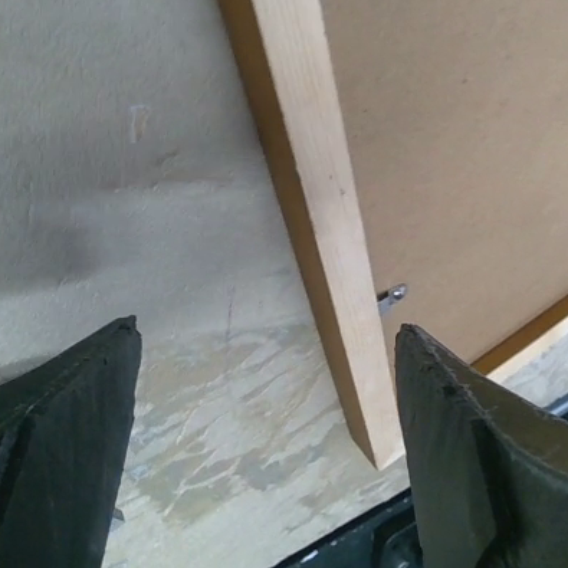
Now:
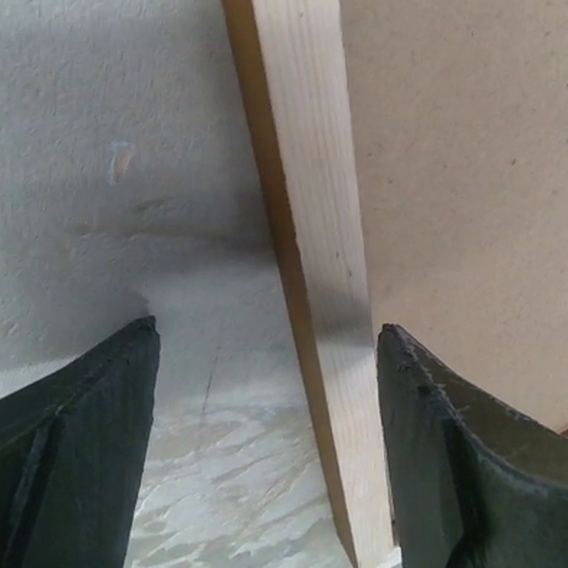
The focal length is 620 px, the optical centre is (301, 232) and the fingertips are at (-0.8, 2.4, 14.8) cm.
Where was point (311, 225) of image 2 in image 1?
[308, 154]
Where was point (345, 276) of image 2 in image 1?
[339, 195]
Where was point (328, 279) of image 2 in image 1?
[325, 199]
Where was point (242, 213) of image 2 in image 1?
[243, 154]
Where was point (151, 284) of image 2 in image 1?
[174, 227]
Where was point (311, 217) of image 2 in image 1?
[306, 148]
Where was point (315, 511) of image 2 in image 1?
[330, 417]
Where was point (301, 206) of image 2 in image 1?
[297, 139]
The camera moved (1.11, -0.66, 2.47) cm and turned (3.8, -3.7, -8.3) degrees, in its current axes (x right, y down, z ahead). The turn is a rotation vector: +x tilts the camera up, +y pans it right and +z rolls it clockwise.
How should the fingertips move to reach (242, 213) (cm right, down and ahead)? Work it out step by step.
Match in image 1: (243, 154)
Lens distortion: small
Corrected for the turn = (243, 154) rotated by (-3.8, 3.7, 8.3) degrees = (292, 191)
Parallax in x = 292 - 242 = 50 px
Pixels from centre = 292 - 301 = -9 px
Depth = (focal length * move right - pixels from centre * move ahead) / parallax = (620 * 1.11 - (-9) * 2.47) / 50 = (688.2 - (-22.23)) / 50 = 710.43 / 50 = 14.2 cm
Right of the camera = (x - centre x) * depth / focal length = (242 - 301) * 14.2 / 620 = -1.4 cm
Down from the camera = (y - centre y) * depth / focal length = (213 - 232) * 14.2 / 620 = -0.4 cm
Offset = (right, down, depth) - fingertips = (-1.4, -0.4, 14.2) - (-0.8, 2.4, 14.8) = (-0.6, -2.8, -0.6) cm
Is that point where the fingertips would close? no
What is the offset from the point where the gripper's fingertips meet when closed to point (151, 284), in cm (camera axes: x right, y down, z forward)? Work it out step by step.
Match in image 1: (174, 227)
Lens distortion: small
Corrected for the turn = (174, 227) rotated by (-3.8, 3.7, 8.3) degrees = (214, 253)
Parallax in x = 214 - 151 = 63 px
Pixels from centre = 214 - 301 = -87 px
Depth = (focal length * move right - pixels from centre * move ahead) / parallax = (620 * 1.11 - (-87) * 2.47) / 63 = (688.2 - (-214.89)) / 63 = 903.09 / 63 = 14.3 cm
Right of the camera = (x - centre x) * depth / focal length = (151 - 301) * 14.3 / 620 = -3.5 cm
Down from the camera = (y - centre y) * depth / focal length = (284 - 232) * 14.3 / 620 = 1.2 cm
Offset = (right, down, depth) - fingertips = (-3.5, 1.2, 14.3) - (-0.8, 2.4, 14.8) = (-2.7, -1.2, -0.5) cm
Is that point where the fingertips would close? maybe
